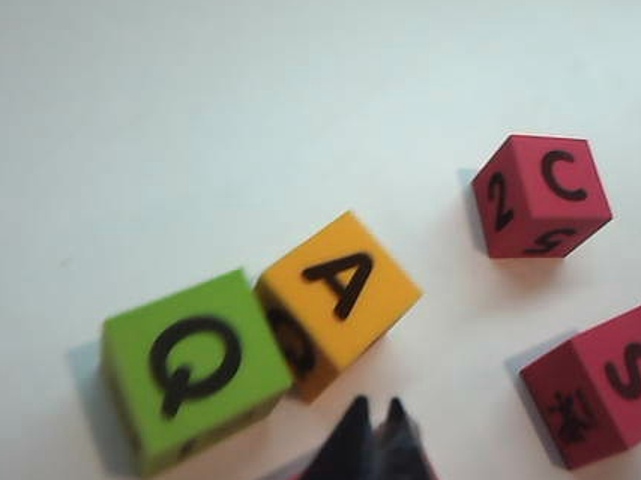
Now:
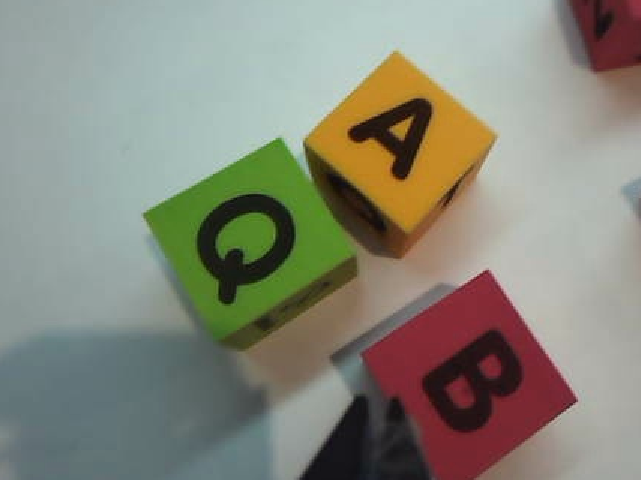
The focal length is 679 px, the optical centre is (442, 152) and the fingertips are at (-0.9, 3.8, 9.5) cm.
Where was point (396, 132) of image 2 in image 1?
[341, 278]
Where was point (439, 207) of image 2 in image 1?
[361, 354]
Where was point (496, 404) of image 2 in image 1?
out of view
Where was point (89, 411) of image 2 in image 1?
out of view
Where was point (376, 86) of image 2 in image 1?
[328, 237]
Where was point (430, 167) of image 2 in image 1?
[365, 313]
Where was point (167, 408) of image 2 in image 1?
out of view
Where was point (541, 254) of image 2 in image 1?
[434, 412]
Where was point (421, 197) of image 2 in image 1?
[354, 339]
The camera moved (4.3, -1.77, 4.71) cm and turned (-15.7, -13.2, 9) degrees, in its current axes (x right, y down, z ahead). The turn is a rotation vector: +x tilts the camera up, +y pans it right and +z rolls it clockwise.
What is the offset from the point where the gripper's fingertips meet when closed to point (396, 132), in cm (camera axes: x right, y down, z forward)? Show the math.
Same point in image 1: (341, 278)
Lens distortion: small
Corrected for the turn = (341, 278) rotated by (15.7, 13.2, -9) degrees = (505, 92)
Disparity in x = 505 − 396 = 109 px
Pixels from centre = 505 − 442 = 63 px
Depth = (focal length × move right − pixels from centre × move ahead) / disparity = (679 × 4.3 − 63 × 4.71) / 109 = (2919.7 − 296.73) / 109 = 2622.97 / 109 = 24.1 cm
Right of the camera = (x − centre x) × depth / focal length = (396 − 442) × 24.1 / 679 = -1.6 cm
Down from the camera = (y − centre y) × depth / focal length = (132 − 152) × 24.1 / 679 = -0.7 cm
Offset = (right, down, depth) − fingertips = (-1.6, -0.7, 24.1) − (-0.9, 3.8, 9.5) = (-0.7, -4.5, 14.6) cm
Between the fingers? no
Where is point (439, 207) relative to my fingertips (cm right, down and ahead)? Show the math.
Same point in image 1: (361, 354)
Lens distortion: small
Corrected for the turn = (361, 354) rotated by (15.7, 13.2, -9) degrees = (536, 160)
Disparity in x = 536 − 439 = 97 px
Pixels from centre = 536 − 442 = 94 px
Depth = (focal length × move right − pixels from centre × move ahead) / disparity = (679 × 4.3 − 94 × 4.71) / 97 = (2919.7 − 442.74) / 97 = 2476.96 / 97 = 25.5 cm
Right of the camera = (x − centre x) × depth / focal length = (439 − 442) × 25.5 / 679 = -0.1 cm
Down from the camera = (y − centre y) × depth / focal length = (207 − 152) × 25.5 / 679 = 2.1 cm
Offset = (right, down, depth) − fingertips = (-0.1, 2.1, 25.5) − (-0.9, 3.8, 9.5) = (0.8, -1.7, 16.0) cm
Between the fingers? no
